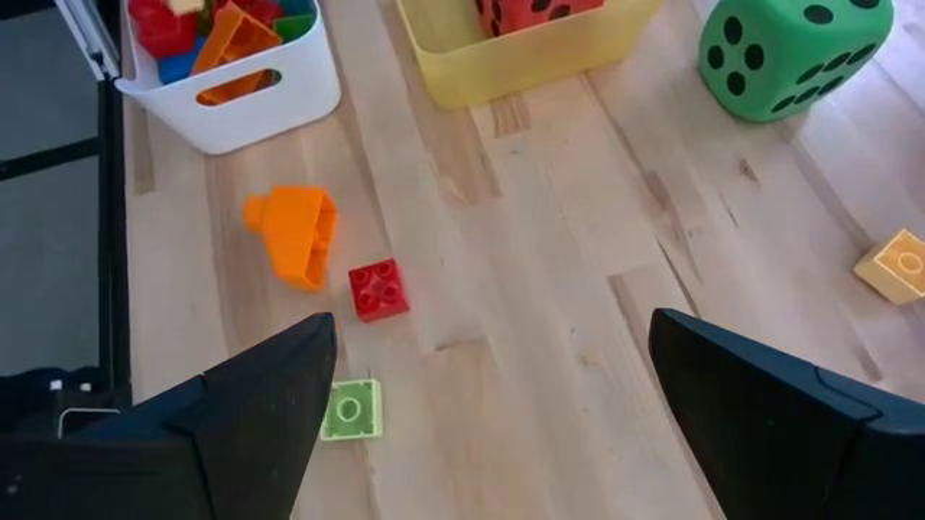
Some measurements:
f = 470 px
<question>Which side border of the image, left or right, has less space between it and the green die located at column 785, row 49?</question>
<answer>Right</answer>
<question>To get the yellow block located at column 891, row 267 sliding toward the orange block located at column 291, row 215, which side of it do I hit, left or right, camera view?</question>
<answer>Right</answer>
<question>Is the strip of image to the left of the orange block located at column 291, row 215 wider than the strip to its right?</question>
<answer>No</answer>
<question>Treated as a south-up map, would the orange block located at column 291, row 215 lie to the south of the green die located at column 785, row 49?</question>
<answer>No</answer>
<question>In the camera's view, would moving the gripper a little to the left bring it sideways nearer to the red block located at column 380, row 302?</question>
<answer>Yes</answer>
<question>In a horizontally mirrored copy of this shot, the yellow block located at column 891, row 267 sits on which side of the red block located at column 380, row 302, left or right?</question>
<answer>Left</answer>
